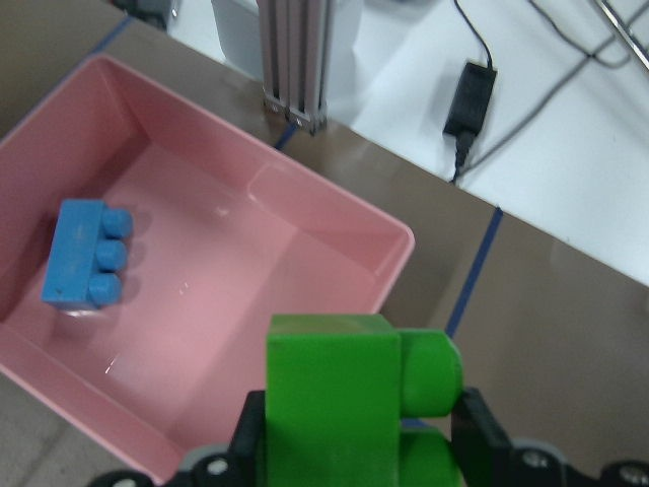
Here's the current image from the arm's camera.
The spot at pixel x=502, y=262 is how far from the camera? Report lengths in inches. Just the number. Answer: 18.7
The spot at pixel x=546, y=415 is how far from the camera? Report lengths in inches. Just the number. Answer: 16.6
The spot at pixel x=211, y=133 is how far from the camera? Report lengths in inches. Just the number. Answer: 16.1
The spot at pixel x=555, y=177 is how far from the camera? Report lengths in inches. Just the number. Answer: 23.5
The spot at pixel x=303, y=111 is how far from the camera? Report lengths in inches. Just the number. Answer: 19.3
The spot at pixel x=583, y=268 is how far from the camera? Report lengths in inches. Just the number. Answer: 18.8
